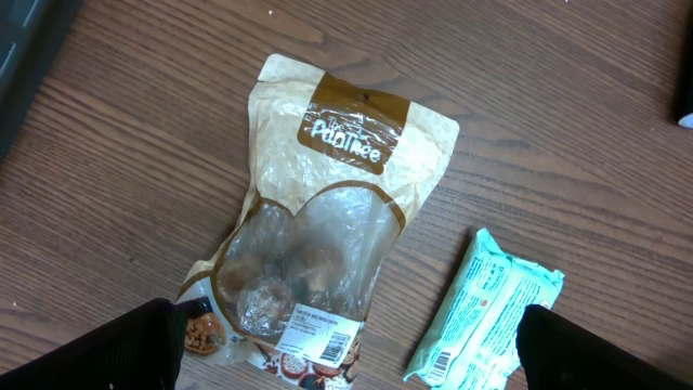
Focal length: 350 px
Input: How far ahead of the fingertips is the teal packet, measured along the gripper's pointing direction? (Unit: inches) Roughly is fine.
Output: 4 inches.
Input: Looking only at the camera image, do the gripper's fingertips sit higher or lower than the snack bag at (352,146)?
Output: Lower.
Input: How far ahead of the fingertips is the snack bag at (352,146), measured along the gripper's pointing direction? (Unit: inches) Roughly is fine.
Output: 7 inches.
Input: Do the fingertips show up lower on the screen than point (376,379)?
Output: No.
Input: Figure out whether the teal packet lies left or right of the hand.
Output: Right.
